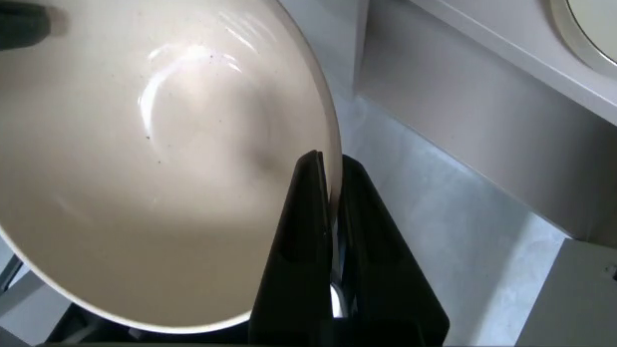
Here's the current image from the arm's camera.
The surface at (33, 115) sits 165 mm from the camera.
The camera is separated from the surface at (75, 193) by 180 mm.
Measured point to point, the surface at (26, 228) and the surface at (47, 89) are 72 mm apart.
The photo places the surface at (26, 228) at a depth of 157 mm.
